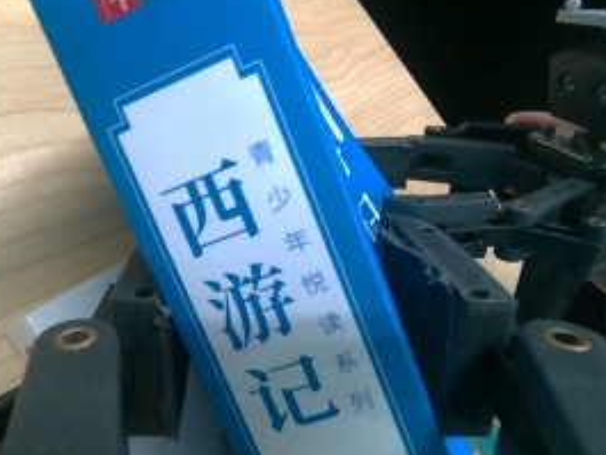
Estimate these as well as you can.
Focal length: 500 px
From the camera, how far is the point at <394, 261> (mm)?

Roughly 94 millimetres from the viewpoint.

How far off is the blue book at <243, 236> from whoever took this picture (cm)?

I'd say 7.2 centimetres.

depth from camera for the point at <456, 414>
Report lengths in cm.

Somewhere near 8.1 centimetres.

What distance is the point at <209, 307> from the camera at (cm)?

7.4 centimetres, roughly.

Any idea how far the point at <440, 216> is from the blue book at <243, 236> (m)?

Somewhere around 0.117 metres.

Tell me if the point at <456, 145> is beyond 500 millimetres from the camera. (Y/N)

N

